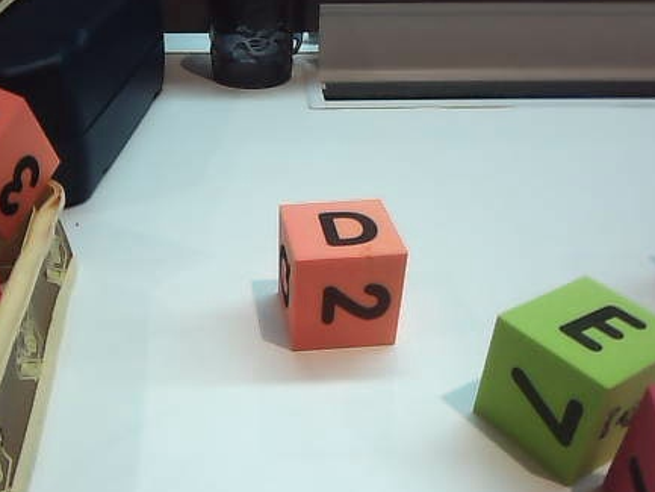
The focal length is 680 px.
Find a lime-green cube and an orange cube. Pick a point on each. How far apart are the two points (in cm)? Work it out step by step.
Lime-green cube: at (581, 374), depth ~ 23.6 cm
Orange cube: at (342, 273), depth ~ 29.8 cm
Gap across the image ~ 8.5 cm
Depth gap = 29.8 - 23.6 = 6.2 cm
Distance = sqrt(gap across the image**2 + depth gap**2) = sqrt(8.5**2 + 6.2**2) = 10.5 cm
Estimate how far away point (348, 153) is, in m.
0.50
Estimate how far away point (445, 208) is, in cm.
43.6
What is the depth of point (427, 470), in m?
0.27
